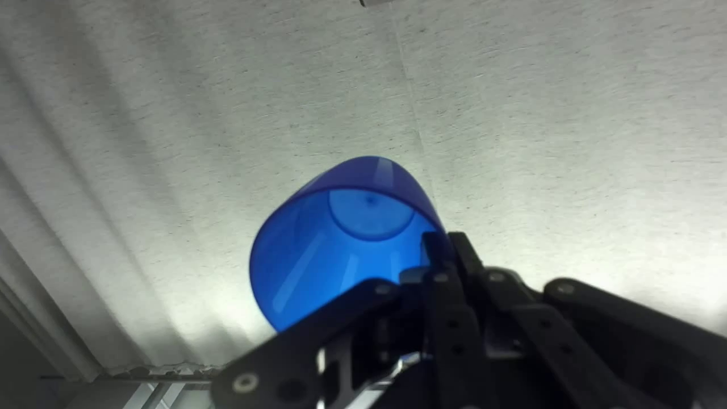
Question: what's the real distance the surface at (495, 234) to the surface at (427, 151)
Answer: 227 millimeters

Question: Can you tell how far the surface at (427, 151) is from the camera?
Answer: 807 millimeters

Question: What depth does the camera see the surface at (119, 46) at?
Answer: 839 millimeters

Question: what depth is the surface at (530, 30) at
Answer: 686 millimeters

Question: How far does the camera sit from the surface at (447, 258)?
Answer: 145 millimeters

